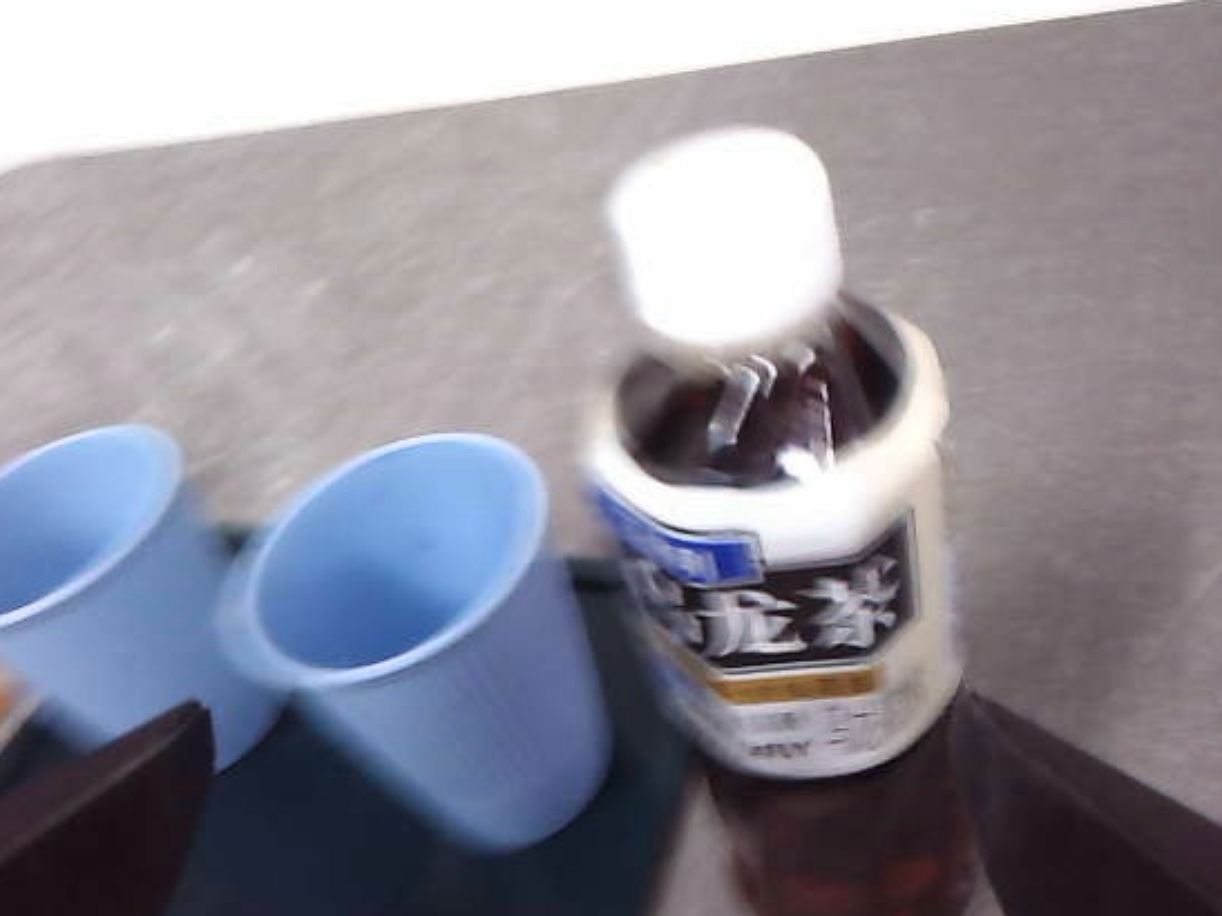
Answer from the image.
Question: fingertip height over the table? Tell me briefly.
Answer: The tips are 17.4 centimeters up.

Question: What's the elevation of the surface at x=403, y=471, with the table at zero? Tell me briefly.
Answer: It's 9.8 centimeters up.

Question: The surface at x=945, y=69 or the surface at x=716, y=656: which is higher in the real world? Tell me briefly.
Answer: It's the surface at x=716, y=656.

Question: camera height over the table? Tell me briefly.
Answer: It's 27.7 centimeters up.

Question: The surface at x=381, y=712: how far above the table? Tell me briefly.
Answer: It's 9.1 centimeters up.

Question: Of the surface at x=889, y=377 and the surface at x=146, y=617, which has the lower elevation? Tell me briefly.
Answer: The surface at x=146, y=617 is lower.

